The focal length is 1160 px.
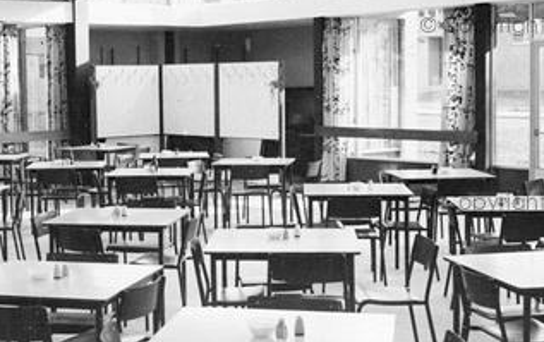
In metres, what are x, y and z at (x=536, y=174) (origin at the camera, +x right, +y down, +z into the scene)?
(3.31, 0.05, 14.73)

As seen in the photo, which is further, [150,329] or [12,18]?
[12,18]

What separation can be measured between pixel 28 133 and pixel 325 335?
12734mm

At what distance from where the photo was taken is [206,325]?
4821mm

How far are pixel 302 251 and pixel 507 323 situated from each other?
116 cm

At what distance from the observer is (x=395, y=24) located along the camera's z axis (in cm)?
1671

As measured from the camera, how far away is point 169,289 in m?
9.56

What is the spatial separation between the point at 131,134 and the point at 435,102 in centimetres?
479

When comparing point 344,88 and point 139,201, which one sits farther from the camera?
point 344,88

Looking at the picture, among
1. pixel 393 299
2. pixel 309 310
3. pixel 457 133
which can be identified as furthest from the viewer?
pixel 457 133

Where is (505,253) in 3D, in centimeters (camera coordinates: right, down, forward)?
(136, 48, 684)

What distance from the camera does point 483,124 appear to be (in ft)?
48.8

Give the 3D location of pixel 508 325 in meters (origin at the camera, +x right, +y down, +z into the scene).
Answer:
(1.22, 0.80, 6.02)

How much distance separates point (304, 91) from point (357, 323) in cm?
1410

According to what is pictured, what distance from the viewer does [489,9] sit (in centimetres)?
1494

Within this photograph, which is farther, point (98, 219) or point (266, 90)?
point (266, 90)

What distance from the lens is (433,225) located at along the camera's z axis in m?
11.0

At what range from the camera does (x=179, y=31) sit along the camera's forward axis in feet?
65.6

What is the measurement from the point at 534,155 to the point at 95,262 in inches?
358

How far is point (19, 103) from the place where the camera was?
16728 millimetres

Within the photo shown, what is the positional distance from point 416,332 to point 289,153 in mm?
10961

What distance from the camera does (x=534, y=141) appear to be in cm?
1476

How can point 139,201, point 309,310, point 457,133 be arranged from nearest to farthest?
point 309,310 → point 139,201 → point 457,133
